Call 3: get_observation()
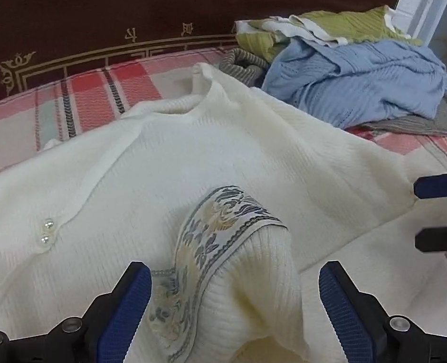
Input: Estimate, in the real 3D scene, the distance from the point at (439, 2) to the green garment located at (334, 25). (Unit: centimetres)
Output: 53.9 centimeters
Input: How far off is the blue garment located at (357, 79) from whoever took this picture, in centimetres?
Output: 28.0 centimeters
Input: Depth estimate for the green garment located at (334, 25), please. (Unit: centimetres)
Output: 34.0 centimeters
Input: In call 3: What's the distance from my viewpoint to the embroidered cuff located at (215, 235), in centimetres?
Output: 12.2 centimeters
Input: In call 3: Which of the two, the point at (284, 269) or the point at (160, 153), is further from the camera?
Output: The point at (160, 153)
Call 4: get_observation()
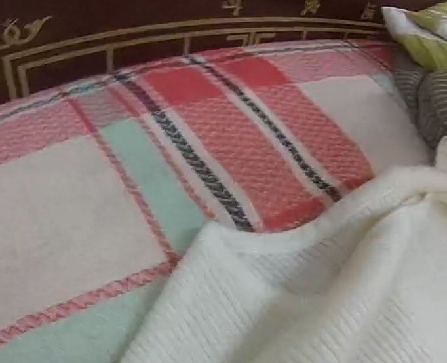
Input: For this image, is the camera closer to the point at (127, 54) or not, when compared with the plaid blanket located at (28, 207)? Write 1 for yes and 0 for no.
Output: 0
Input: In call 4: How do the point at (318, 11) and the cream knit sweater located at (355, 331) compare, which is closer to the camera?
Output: The cream knit sweater located at (355, 331)
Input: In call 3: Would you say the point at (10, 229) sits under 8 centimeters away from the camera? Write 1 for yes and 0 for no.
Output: 0
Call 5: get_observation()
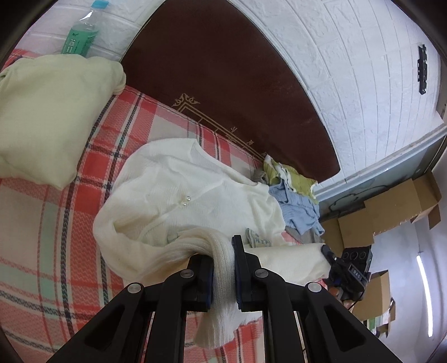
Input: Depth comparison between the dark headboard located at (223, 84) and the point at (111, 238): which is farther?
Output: The dark headboard located at (223, 84)
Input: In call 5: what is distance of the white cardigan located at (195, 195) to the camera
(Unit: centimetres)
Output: 26.0 centimeters
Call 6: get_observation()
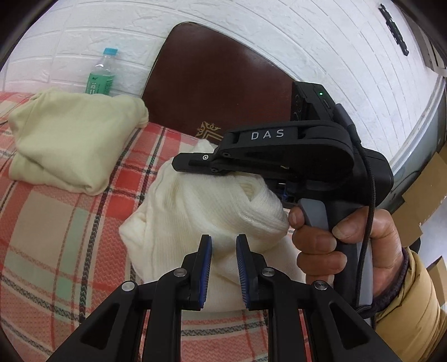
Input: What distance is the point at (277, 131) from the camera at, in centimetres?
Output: 9.4 centimeters
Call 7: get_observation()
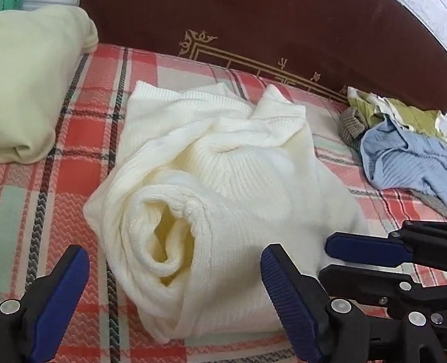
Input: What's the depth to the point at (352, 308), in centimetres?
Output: 7.4 centimeters
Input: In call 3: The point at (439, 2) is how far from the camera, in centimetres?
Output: 51.4 centimeters
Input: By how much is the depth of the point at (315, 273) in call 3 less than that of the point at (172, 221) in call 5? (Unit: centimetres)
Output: 4.2 centimeters
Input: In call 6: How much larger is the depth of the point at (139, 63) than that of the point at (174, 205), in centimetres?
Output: 9.6 centimeters
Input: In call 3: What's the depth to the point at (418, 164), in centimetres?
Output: 26.6 centimeters
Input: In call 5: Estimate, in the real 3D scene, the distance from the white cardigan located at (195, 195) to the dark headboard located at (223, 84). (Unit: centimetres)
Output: 23.2 centimeters
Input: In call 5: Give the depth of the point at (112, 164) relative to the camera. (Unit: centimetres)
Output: 18.4 centimeters
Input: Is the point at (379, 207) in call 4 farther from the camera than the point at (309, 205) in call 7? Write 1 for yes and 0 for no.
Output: 0
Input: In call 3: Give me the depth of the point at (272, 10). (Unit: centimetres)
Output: 36.0 centimeters
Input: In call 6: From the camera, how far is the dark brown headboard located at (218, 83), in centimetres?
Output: 30.3 centimeters
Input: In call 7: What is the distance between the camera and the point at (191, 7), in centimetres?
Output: 33.0 centimeters
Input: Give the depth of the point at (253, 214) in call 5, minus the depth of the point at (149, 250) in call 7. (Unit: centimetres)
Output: 25.3 centimeters
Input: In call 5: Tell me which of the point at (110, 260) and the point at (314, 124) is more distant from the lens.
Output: The point at (314, 124)
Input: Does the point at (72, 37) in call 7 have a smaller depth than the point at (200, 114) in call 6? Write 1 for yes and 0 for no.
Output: 1
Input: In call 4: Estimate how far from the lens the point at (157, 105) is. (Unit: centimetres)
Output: 19.5 centimeters
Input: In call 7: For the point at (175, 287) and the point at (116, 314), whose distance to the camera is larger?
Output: The point at (116, 314)
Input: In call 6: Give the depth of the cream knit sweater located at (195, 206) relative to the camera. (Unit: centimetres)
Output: 13.6 centimeters
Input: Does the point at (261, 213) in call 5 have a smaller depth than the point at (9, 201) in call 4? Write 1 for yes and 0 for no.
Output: 0
